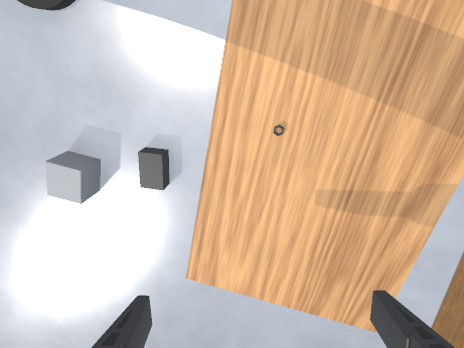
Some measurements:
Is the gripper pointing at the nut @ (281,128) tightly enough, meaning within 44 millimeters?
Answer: no
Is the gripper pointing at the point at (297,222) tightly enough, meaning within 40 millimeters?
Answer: no
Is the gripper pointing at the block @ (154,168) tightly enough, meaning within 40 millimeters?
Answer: no
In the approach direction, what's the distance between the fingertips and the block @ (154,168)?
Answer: Approx. 231 millimeters.
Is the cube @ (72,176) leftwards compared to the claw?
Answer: yes
